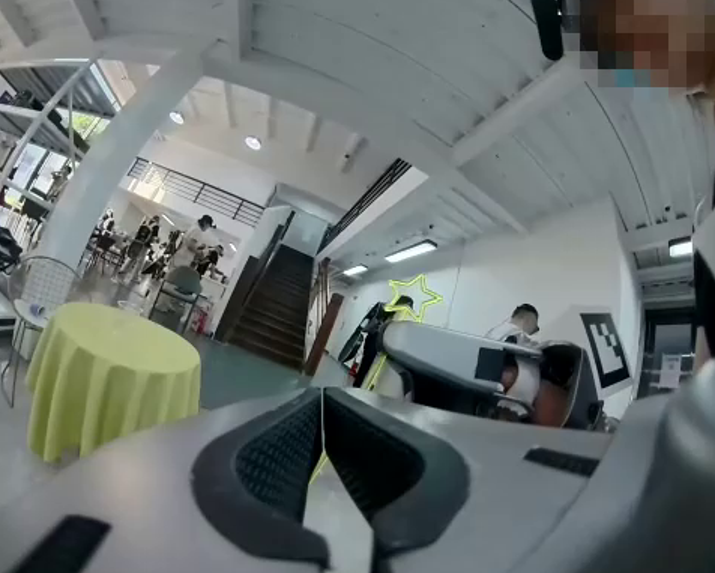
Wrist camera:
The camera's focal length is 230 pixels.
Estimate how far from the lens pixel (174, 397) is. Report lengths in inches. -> The camera is 22.7 in from pixel (174, 397).
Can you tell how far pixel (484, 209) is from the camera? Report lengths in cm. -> Its depth is about 245.5 cm.
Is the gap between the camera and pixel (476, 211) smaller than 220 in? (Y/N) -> Y.
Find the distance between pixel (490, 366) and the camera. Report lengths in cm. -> I'd estimate 12.0 cm.
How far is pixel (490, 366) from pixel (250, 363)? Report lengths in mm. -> Just about 2838 mm.
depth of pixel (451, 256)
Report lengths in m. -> Looks like 3.277 m.
